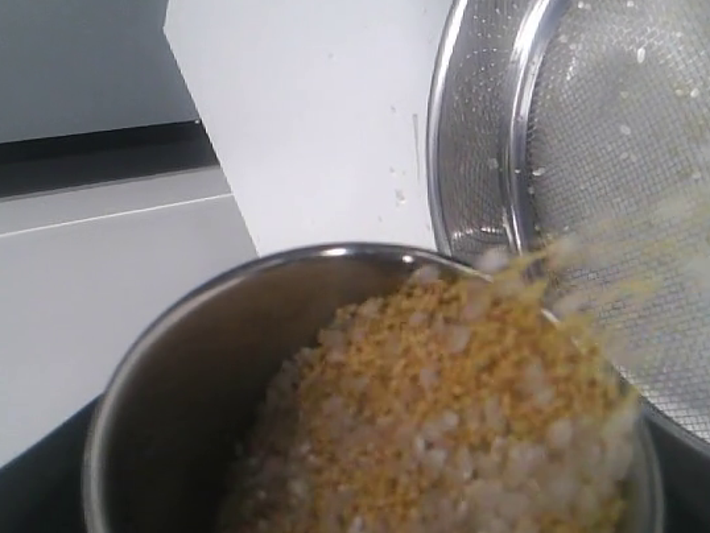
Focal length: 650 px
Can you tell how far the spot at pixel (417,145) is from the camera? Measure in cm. Depth: 35.0 cm.
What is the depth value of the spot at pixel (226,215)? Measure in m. Its depth is about 1.129 m.
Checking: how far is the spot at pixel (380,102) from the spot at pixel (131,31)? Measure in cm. They're about 57.7 cm apart.
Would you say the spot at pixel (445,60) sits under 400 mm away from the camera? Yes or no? Yes
